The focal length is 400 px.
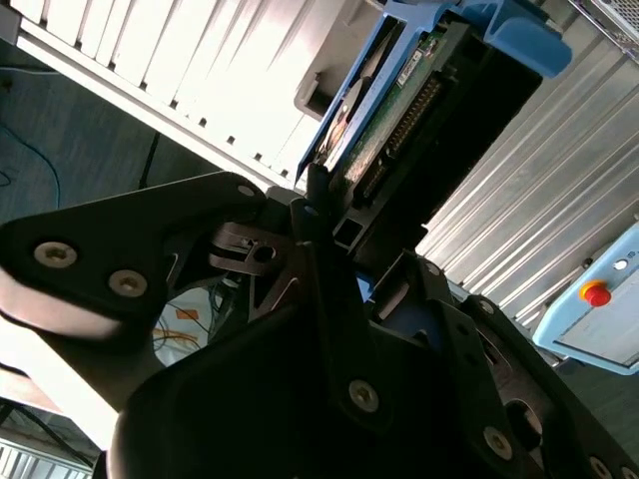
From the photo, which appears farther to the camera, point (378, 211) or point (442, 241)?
point (442, 241)

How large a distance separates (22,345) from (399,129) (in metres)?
0.11

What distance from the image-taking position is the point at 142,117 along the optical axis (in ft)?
1.60

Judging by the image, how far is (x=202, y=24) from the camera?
433 millimetres

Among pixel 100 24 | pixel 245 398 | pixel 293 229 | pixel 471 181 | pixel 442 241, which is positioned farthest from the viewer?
pixel 442 241

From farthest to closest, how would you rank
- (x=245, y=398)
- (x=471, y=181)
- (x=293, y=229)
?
1. (x=471, y=181)
2. (x=293, y=229)
3. (x=245, y=398)

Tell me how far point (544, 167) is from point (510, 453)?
1.689ft

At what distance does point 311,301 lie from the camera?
0.09m

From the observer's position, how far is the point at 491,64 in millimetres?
107

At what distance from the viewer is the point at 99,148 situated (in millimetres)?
1358

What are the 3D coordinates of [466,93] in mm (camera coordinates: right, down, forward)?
(42, -41, 111)

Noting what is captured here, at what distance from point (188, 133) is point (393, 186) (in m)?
0.44

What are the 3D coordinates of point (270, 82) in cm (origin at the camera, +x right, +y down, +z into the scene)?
(-5.7, -18.2, 46.2)

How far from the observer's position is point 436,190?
0.410ft

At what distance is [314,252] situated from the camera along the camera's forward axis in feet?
0.33

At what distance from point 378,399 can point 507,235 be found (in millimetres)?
550

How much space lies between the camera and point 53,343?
0.07 m

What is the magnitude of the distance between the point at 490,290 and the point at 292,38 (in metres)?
0.46

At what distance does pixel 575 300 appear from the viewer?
0.56 m

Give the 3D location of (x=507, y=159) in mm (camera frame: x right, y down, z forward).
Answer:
(239, -99, 497)

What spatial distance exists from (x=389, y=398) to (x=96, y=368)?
0.170 feet

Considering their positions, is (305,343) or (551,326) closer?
(305,343)

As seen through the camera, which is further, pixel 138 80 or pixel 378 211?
pixel 138 80
